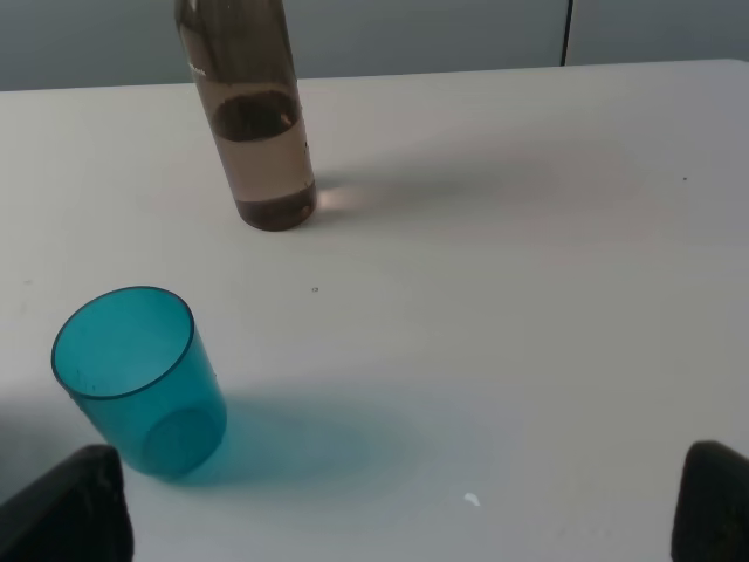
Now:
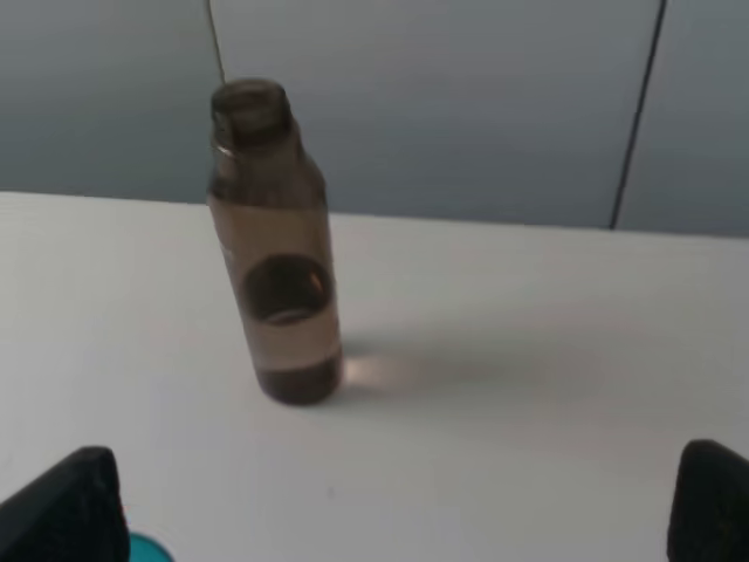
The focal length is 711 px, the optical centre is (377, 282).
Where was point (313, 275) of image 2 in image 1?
[276, 91]
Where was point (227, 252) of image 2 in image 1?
[195, 72]
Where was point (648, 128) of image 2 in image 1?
out of view
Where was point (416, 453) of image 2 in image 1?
[389, 257]
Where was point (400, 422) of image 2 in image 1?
[373, 235]
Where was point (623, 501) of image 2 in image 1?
[574, 272]
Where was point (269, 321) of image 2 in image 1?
[242, 142]
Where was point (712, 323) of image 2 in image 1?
[646, 128]
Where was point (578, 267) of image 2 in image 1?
[523, 97]
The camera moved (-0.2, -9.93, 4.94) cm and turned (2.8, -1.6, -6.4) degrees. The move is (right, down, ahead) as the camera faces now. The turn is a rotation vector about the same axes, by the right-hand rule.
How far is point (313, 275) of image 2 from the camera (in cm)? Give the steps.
Same point in image 1: (276, 91)
Lens distortion: small
Without the rotation = (276, 91) rotated by (-2.8, 1.6, 6.4) degrees = (317, 120)
Disparity in y = 120 − 275 = -155 px
Pixels from centre = 120 − 282 = -162 px
Depth = (focal length × move down − pixels from centre × move ahead) ÷ disparity = (711 × (-9.93) − (-162) × 4.94) ÷ (-155) = (-7060.23 − (-800.28)) ÷ (-155) = -6259.95 ÷ (-155) = 40.4 cm
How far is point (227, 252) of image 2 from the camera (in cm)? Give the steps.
Same point in image 1: (195, 72)
Lens distortion: small
Without the rotation = (195, 72) rotated by (-2.8, 1.6, 6.4) degrees = (240, 93)
Disparity in y = 93 − 252 = -159 px
Pixels from centre = 93 − 282 = -189 px
Depth = (focal length × move down − pixels from centre × move ahead) ÷ disparity = (711 × (-9.93) − (-189) × 4.94) ÷ (-159) = (-7060.23 − (-933.66)) ÷ (-159) = -6126.57 ÷ (-159) = 38.5 cm
